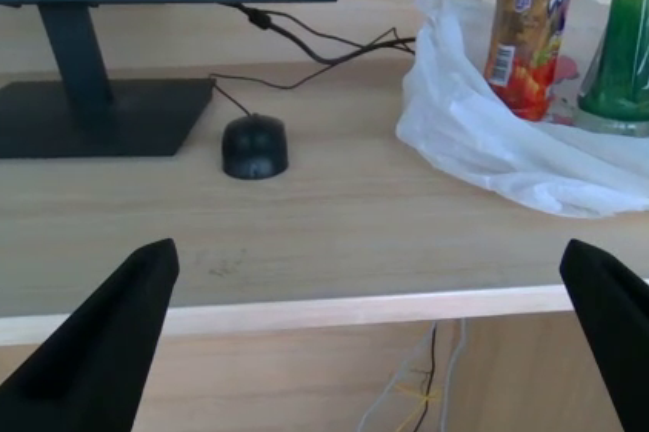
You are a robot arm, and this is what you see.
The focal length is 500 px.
- the mouse at (252, 143) physical width (centimeters): 4.8
- the mouse at (252, 143) to the bottle at (625, 91) straight line (centimeters): 30.7
- depth to the mouse at (252, 143) (centimeters): 36.9
